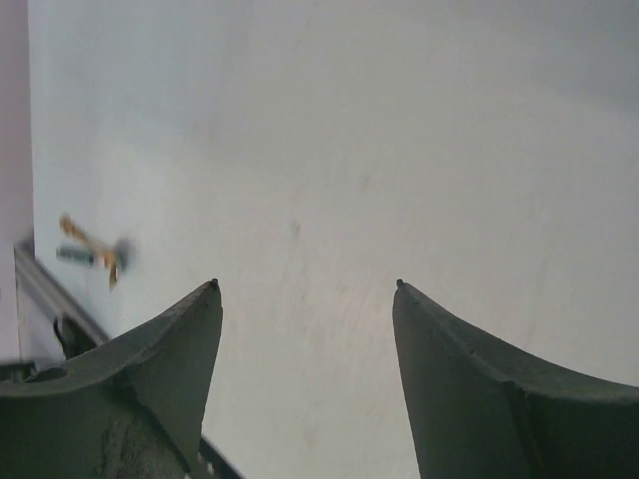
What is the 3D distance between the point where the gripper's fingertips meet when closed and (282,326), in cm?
20.5

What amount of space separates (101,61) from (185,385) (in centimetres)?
45.8

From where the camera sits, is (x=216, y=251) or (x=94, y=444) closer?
(x=94, y=444)

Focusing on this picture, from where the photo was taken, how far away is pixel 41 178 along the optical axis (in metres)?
0.604

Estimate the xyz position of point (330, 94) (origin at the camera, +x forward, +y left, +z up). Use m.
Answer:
(0.279, -0.007, 0.094)

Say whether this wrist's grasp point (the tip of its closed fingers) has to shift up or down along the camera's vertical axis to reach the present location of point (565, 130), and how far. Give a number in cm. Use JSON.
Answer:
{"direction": "up", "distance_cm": 6.8}

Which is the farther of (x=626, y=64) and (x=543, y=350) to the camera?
(x=543, y=350)

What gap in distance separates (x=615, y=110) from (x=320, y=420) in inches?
11.02

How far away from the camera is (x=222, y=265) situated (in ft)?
1.247

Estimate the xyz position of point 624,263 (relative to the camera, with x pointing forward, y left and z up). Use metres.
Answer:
(0.197, -0.139, -0.011)

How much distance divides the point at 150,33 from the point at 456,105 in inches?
11.82

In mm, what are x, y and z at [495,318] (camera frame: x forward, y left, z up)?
(239, -97, -44)

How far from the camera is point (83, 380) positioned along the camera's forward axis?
6.6 centimetres

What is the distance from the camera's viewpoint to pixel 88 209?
0.527 m

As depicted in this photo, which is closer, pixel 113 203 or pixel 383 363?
pixel 383 363

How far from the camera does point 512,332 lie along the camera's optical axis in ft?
0.768

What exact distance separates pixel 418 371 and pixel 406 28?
0.654 ft

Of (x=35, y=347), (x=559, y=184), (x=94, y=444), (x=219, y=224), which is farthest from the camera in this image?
(x=35, y=347)

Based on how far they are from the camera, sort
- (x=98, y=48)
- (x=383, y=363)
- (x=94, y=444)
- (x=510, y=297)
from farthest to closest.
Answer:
(x=98, y=48) > (x=383, y=363) > (x=510, y=297) > (x=94, y=444)

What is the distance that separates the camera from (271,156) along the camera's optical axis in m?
0.321

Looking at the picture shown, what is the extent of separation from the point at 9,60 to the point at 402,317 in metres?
0.739

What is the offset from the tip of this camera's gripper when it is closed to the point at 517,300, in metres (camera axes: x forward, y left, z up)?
(0.080, -0.110, -0.016)

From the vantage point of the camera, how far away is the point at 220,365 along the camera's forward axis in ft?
1.348

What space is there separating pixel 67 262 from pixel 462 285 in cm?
56.3

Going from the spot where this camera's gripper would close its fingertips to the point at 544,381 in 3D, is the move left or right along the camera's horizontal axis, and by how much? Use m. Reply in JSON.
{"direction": "right", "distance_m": 0.040}

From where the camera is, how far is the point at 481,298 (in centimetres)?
24.1

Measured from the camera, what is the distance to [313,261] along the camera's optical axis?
0.314m
